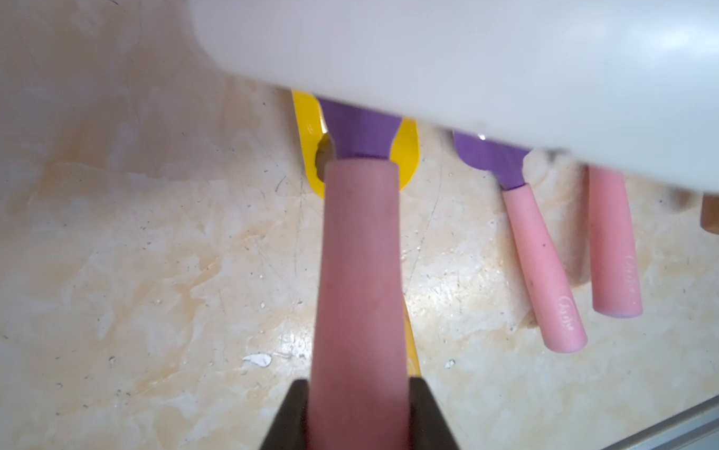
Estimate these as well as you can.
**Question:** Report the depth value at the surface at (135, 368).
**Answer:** 21.9 cm.

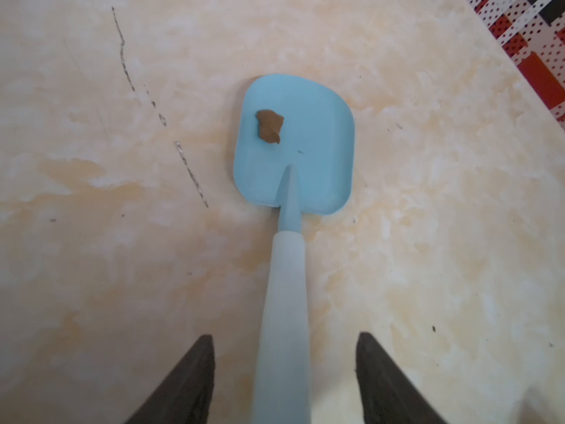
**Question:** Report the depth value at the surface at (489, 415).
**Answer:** 14.1 cm.

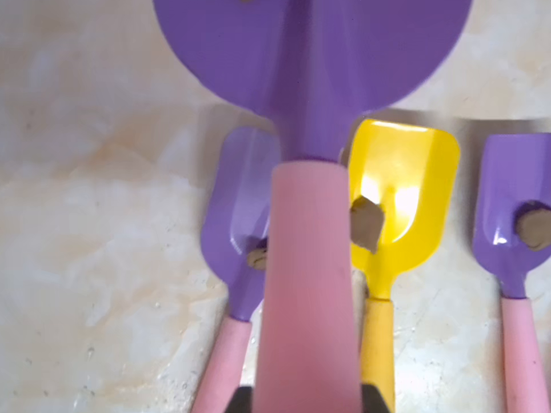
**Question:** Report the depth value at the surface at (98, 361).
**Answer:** 23.2 cm.

